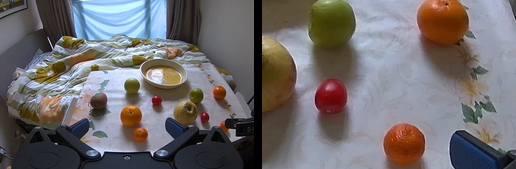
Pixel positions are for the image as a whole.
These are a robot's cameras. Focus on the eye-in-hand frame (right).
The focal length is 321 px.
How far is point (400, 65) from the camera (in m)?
0.330
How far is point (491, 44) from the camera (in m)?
0.344
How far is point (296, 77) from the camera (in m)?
0.318
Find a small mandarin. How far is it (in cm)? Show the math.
Pixel: (404, 143)
Edges: (383, 144), (425, 144)
Size in pixels = 425 - 383 = 42 px
Physical size ≈ 3.5 cm
Depth = focal length · physical size / size in pixels = 321 · 3.5 / 42 = 26.8 cm
